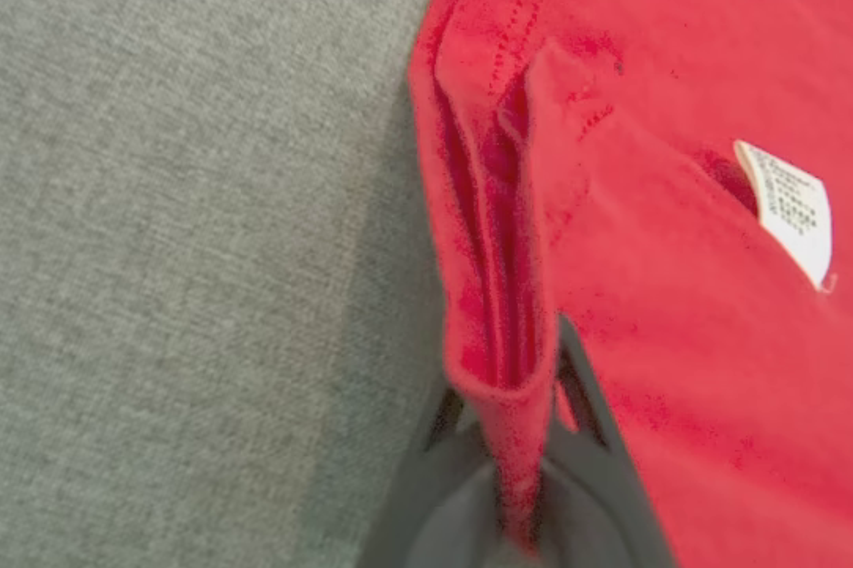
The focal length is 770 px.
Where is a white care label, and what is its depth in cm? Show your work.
Location: (789, 194)
Endpoints: (775, 156), (820, 284)
Apparent size = sqrt((820 - 775)**2 + (284 - 156)**2) = 136 px
True size ~ 3.1 cm
Depth = focal length * true size / apparent size = 770 * 3.1 / 136 = 17.6 cm
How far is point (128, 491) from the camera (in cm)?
11.0
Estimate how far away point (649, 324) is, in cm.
14.1
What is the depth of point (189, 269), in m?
0.12
